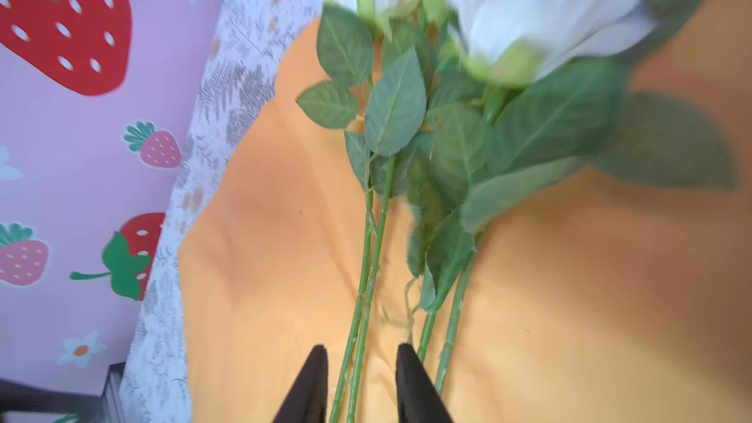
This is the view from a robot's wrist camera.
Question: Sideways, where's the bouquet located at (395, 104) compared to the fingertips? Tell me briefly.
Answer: Something like 2.4 cm right.

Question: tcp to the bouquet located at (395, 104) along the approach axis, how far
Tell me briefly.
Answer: Close to 12.6 cm.

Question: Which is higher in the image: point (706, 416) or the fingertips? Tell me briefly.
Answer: In the image, the fingertips appear higher than point (706, 416).

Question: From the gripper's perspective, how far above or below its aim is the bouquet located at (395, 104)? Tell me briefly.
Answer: 5.6 cm up relative to the gripper axis.

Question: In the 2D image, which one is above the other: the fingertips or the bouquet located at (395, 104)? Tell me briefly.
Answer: In the 2D image, the bouquet located at (395, 104) is above the fingertips.

